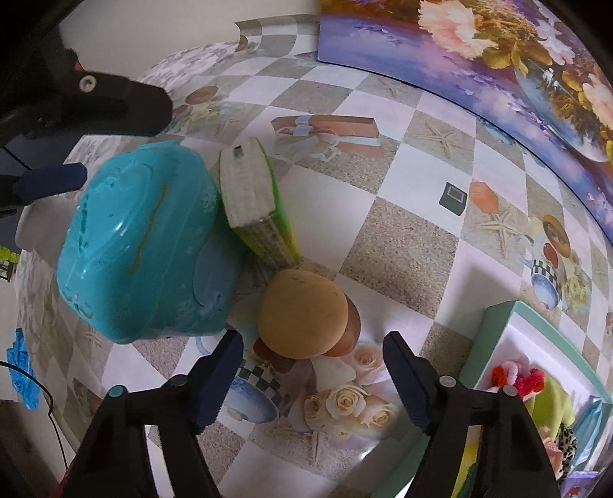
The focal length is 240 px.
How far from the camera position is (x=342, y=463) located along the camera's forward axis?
4.26 inches

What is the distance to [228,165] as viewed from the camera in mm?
94

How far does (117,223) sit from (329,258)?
115mm

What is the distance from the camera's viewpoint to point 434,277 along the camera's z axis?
134 mm

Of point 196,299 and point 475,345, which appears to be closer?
point 196,299

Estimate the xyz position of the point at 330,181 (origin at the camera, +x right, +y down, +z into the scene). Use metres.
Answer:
(0.014, -0.063, 0.159)

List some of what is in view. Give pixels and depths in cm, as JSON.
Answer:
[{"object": "green-rimmed box", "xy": [494, 337], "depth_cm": 9.6}, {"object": "turquoise heart-embossed case", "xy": [142, 245], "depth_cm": 6.0}, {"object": "tan ball", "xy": [303, 314], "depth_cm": 12.3}, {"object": "table", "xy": [406, 245], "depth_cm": 14.1}, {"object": "green-and-white packet", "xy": [257, 207], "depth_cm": 8.6}]

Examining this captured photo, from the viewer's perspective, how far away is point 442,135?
0.17 m

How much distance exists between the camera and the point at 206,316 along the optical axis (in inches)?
4.15

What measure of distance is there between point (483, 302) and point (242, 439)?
182 mm

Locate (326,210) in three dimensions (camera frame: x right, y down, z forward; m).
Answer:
(0.010, -0.040, 0.153)

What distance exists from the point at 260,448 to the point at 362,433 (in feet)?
0.21

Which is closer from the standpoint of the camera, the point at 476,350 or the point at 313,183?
the point at 476,350

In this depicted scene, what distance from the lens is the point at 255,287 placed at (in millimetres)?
143

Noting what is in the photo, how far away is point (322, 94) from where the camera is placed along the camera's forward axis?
0.623 ft

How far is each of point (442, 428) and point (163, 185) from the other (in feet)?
0.38

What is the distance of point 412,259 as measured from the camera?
13.9 cm

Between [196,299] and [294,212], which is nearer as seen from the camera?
[196,299]
